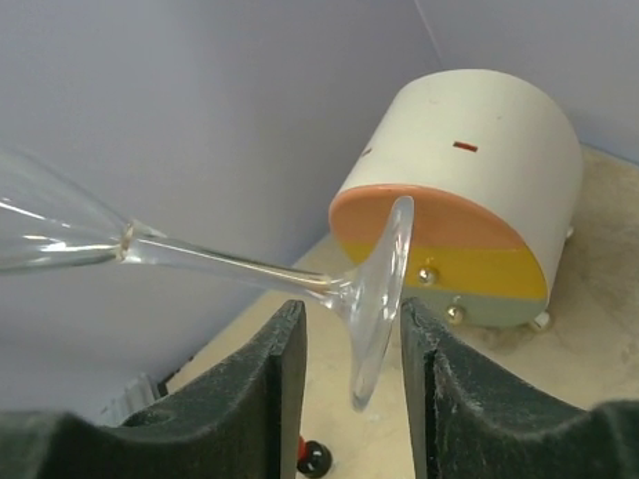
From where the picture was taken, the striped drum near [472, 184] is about 47 cm away.
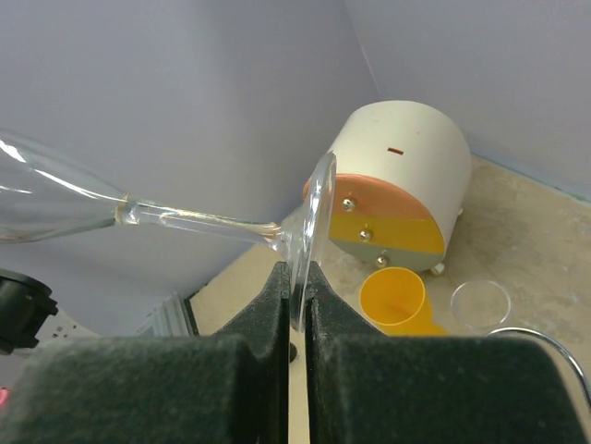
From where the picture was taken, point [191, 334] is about 84 cm away.
